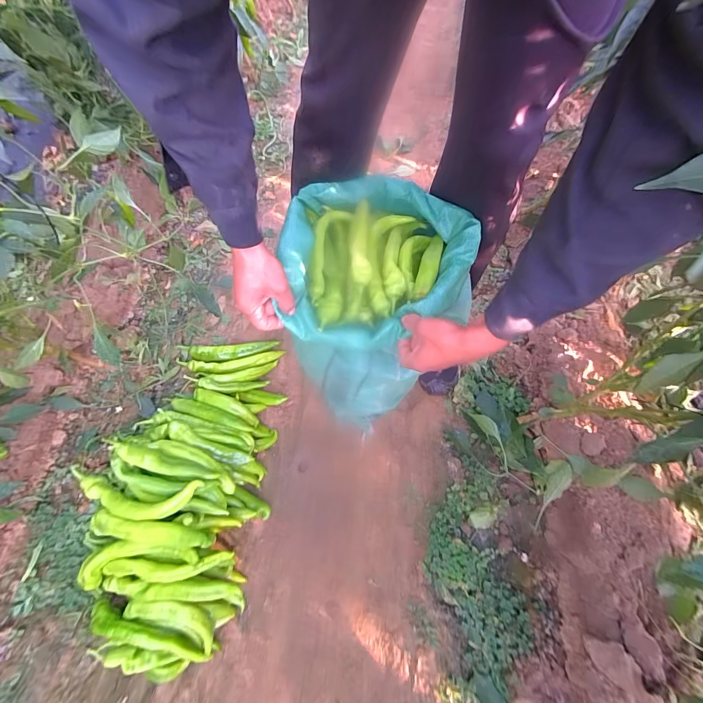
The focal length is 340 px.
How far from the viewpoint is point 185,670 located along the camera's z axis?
631 mm

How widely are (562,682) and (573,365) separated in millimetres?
606

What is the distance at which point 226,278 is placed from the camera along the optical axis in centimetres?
101.6

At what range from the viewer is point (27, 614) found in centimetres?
64.0

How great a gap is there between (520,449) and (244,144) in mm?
782

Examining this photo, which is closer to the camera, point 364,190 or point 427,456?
point 364,190

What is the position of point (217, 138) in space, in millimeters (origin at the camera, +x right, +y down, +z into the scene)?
(-149, -236, 373)

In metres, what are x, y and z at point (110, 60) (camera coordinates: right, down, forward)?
(-0.221, -0.267, 0.309)

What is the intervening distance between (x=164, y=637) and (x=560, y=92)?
1.041 metres

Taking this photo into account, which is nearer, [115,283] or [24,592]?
[24,592]

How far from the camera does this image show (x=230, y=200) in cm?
40.5

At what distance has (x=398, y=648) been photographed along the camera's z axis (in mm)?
650

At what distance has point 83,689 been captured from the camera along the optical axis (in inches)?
23.95

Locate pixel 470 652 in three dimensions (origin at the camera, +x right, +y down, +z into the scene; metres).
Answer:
(0.222, 0.563, 0.630)

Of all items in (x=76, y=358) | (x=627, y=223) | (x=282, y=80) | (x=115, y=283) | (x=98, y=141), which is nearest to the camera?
(x=627, y=223)

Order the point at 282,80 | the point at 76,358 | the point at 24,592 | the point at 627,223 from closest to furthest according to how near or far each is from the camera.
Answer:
the point at 627,223
the point at 24,592
the point at 76,358
the point at 282,80

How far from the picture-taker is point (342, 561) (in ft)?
2.368

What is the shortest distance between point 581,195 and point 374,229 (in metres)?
0.368

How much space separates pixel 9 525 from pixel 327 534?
63.7 centimetres

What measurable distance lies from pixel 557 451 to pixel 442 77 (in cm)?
159.9

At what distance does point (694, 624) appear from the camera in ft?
1.970

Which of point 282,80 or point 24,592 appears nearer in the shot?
point 24,592

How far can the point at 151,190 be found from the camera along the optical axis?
1.059m
